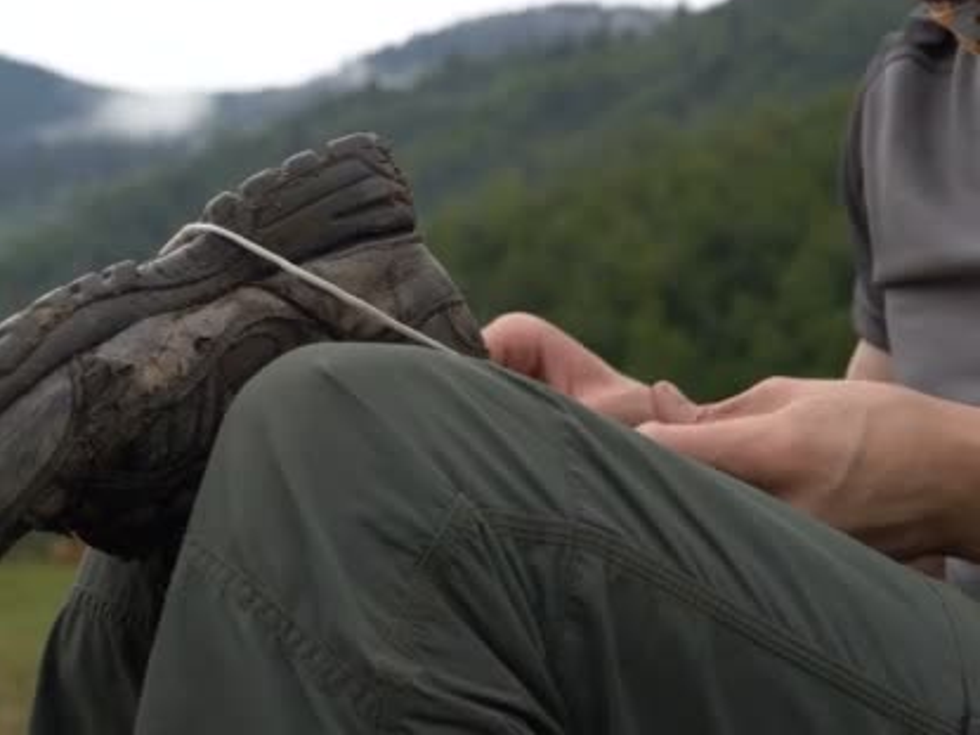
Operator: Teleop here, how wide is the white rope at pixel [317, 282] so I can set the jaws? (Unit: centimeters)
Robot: 0.4 centimeters
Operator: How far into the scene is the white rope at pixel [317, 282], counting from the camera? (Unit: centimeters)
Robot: 127.2 centimeters
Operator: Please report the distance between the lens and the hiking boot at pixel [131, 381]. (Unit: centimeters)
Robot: 120.8 centimeters
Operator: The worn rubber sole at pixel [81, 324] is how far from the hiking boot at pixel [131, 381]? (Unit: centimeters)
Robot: 3.2 centimeters
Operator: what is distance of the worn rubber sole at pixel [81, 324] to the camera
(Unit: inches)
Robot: 47.7 inches
